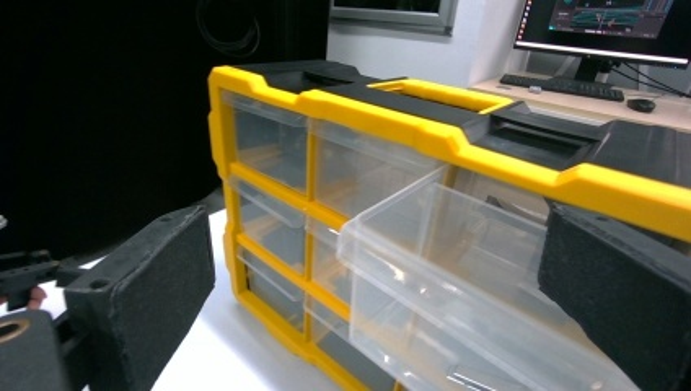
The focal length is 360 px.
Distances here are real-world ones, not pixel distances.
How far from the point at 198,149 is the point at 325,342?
1.111m

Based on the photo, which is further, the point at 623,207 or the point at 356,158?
the point at 356,158

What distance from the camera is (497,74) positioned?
1.524m

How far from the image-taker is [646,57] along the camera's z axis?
1.250 m

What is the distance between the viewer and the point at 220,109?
0.357 meters

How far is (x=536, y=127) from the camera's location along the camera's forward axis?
234mm

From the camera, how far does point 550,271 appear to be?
0.308 ft

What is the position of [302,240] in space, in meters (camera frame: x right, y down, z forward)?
(-0.042, 0.045, 0.351)

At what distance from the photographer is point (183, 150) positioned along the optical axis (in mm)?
1274

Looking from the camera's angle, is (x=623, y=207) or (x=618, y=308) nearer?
(x=618, y=308)

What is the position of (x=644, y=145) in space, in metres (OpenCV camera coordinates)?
(0.180, -0.030, 0.212)

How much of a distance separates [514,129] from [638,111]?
1303mm

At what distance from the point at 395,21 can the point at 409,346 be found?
1.440m

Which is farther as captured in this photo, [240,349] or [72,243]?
[72,243]

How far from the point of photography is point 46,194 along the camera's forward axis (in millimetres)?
1005

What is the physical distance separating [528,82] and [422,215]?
1489 mm

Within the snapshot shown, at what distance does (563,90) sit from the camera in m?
1.360

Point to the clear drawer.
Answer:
(455, 276)
